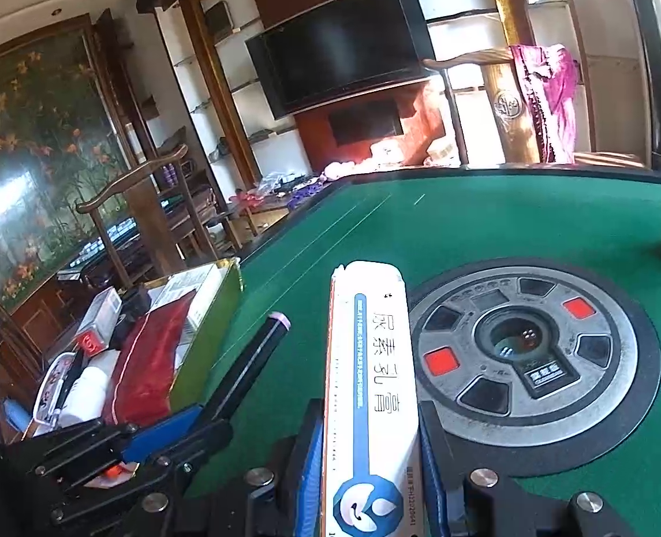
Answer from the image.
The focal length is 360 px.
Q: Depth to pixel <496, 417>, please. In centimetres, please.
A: About 18.6cm.
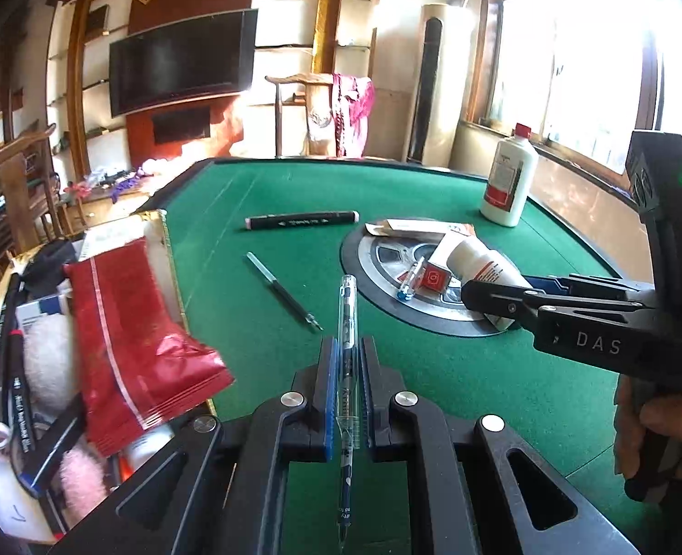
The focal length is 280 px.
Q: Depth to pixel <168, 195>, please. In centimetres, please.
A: About 42.3cm.
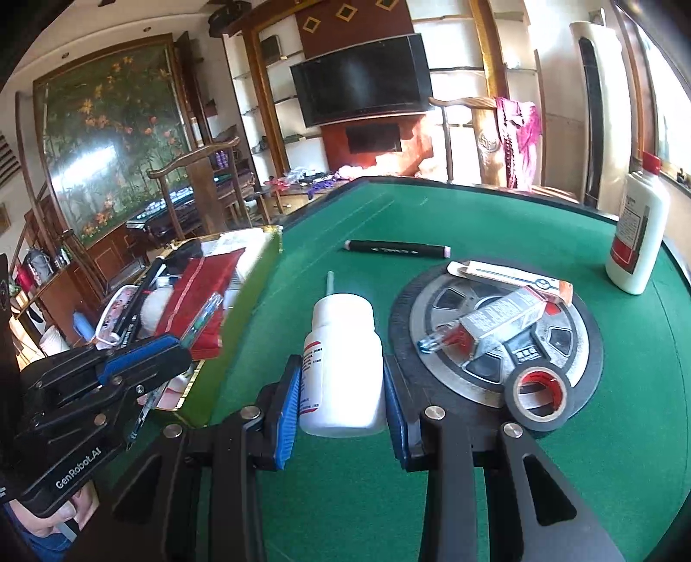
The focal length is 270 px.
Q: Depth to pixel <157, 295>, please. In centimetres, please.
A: About 25.9cm.
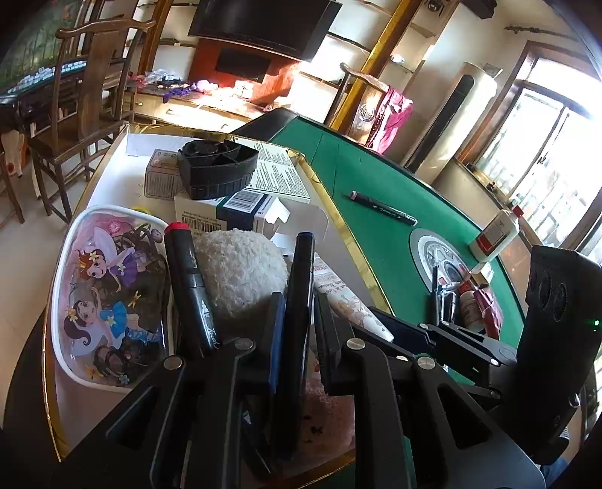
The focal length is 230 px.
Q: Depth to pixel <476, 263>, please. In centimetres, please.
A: About 45.5cm.
